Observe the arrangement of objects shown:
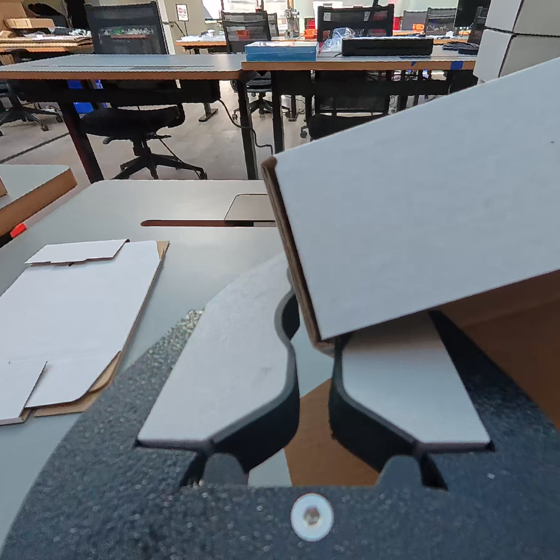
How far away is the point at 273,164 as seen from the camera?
9.2 cm

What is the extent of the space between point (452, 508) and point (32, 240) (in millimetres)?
574

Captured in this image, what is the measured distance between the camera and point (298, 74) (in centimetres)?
154.5

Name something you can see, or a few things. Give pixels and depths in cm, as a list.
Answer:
- half-folded white box [481, 217]: 7.1 cm

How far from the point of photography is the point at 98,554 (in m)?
0.048

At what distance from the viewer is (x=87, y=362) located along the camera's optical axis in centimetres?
30.8

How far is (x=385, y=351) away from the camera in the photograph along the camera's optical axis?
79mm

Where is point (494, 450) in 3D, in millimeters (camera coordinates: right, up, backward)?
(39, -30, -57)

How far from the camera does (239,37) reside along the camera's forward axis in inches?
133.32

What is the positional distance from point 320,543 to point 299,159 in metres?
0.079

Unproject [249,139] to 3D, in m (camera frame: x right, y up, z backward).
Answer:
(-0.149, 0.809, -1.999)

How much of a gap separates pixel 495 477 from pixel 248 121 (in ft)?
6.930

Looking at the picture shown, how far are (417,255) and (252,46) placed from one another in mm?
1698

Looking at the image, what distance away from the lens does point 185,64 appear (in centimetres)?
173.4

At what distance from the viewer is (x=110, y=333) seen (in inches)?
13.12
